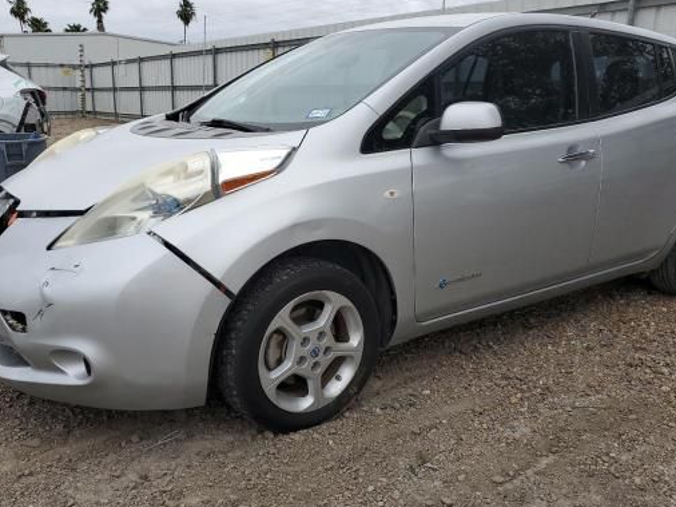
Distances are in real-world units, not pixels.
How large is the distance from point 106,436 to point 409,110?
1751mm

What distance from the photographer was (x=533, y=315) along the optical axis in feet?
12.9

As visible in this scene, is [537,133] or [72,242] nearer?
[72,242]

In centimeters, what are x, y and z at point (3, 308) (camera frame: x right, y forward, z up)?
(-113, 235, -19)

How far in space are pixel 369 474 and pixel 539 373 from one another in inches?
46.4

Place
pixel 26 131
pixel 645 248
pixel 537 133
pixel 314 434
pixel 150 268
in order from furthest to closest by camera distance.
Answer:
1. pixel 26 131
2. pixel 645 248
3. pixel 537 133
4. pixel 314 434
5. pixel 150 268

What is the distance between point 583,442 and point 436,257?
92 cm

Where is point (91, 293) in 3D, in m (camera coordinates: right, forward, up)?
(-0.79, 2.21, -0.13)

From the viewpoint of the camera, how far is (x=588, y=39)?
3.47 metres

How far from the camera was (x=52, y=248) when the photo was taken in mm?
2364

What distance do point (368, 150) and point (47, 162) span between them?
55.7 inches

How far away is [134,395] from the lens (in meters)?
2.32

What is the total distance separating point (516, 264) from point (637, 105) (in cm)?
126

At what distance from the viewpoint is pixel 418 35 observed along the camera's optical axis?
3097 millimetres

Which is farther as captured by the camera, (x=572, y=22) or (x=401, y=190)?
(x=572, y=22)

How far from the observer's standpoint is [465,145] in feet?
9.51

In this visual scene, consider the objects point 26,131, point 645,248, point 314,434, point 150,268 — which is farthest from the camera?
point 26,131

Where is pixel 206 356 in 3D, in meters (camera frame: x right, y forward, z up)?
(-0.45, 2.34, -0.35)

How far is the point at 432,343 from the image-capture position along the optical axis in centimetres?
352

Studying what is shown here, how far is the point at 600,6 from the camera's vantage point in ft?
28.5

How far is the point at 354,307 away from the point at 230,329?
0.51 m

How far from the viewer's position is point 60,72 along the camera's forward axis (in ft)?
86.9

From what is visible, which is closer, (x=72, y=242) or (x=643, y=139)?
(x=72, y=242)
